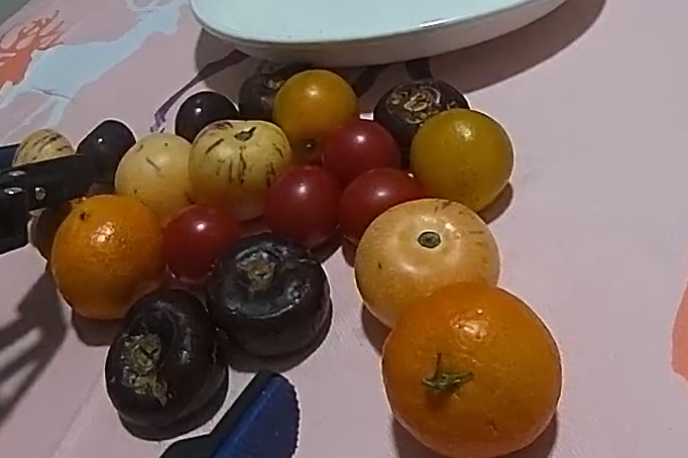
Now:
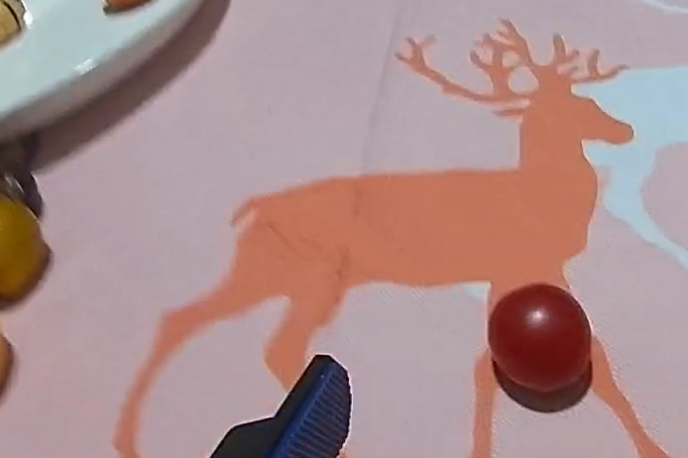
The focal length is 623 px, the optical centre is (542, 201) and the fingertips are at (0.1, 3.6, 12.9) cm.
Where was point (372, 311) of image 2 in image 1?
out of view
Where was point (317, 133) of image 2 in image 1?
out of view
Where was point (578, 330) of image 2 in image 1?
out of view
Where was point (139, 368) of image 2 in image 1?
[683, 293]
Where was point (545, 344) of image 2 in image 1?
out of view
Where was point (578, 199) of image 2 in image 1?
out of view
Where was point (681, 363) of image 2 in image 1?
out of view
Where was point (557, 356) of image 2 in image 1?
out of view
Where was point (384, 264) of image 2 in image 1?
out of view
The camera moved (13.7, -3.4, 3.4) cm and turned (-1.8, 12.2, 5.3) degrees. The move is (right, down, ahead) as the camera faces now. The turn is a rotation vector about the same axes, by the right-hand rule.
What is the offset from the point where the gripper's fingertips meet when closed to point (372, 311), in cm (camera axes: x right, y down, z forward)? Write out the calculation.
Same point in image 1: out of view, so can't triangulate
Depth ≈ 19.4 cm
Right of the camera ≈ -5.5 cm
Down from the camera ≈ 3.5 cm
Offset = (right, down, depth) - fingertips = (-5.5, 3.5, 19.4) - (0.1, 3.6, 12.9) = (-5.6, -0.1, 6.5) cm
Would closing now pinch that exact spot? no
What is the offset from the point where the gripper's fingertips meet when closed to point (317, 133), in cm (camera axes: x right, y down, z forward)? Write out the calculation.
Same point in image 1: out of view, so can't triangulate
Depth ≈ 25.5 cm
Right of the camera ≈ -9.7 cm
Down from the camera ≈ -2.9 cm
Offset = (right, down, depth) - fingertips = (-9.7, -2.9, 25.5) - (0.1, 3.6, 12.9) = (-9.8, -6.5, 12.6) cm
Would closing now pinch that exact spot? no
